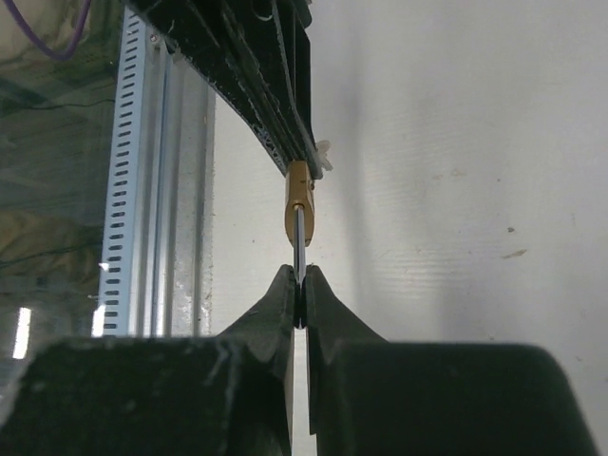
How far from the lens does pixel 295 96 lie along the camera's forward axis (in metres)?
0.18

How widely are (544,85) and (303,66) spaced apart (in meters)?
0.18

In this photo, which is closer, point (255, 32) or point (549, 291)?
point (255, 32)

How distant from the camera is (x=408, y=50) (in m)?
0.29

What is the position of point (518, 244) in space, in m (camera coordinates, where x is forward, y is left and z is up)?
(0.242, -0.140, -0.009)

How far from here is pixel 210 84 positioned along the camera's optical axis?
152 mm

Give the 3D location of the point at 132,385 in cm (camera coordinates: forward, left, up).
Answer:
(3.2, 1.5, -1.3)

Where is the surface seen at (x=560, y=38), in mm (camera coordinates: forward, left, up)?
(255, -178, 134)

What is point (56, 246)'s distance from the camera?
1.300 ft

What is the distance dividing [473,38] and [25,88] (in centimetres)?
56.2

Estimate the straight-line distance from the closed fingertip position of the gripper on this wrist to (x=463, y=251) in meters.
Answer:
0.15

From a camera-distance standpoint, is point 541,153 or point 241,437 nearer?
point 241,437

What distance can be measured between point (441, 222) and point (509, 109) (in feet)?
0.30

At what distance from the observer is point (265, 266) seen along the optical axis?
301mm

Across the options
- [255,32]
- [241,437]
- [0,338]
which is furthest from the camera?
[0,338]

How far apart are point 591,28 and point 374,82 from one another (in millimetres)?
148

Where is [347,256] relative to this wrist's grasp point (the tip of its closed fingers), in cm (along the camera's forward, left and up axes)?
(13.0, -3.3, -0.2)

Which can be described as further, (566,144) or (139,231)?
(139,231)

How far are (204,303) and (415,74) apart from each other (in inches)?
10.01

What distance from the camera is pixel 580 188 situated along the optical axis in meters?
0.24

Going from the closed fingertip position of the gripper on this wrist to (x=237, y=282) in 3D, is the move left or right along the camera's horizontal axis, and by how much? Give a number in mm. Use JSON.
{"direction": "left", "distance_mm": 55}

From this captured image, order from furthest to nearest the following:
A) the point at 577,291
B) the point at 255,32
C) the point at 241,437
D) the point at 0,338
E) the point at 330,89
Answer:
the point at 0,338
the point at 330,89
the point at 577,291
the point at 255,32
the point at 241,437

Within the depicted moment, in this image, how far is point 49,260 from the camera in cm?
39.5

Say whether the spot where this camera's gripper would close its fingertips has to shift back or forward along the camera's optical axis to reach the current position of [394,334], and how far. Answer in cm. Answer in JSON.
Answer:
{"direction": "forward", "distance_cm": 10.9}

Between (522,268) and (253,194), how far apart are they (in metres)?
0.21

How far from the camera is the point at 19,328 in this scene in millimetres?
390

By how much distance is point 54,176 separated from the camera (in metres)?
0.42
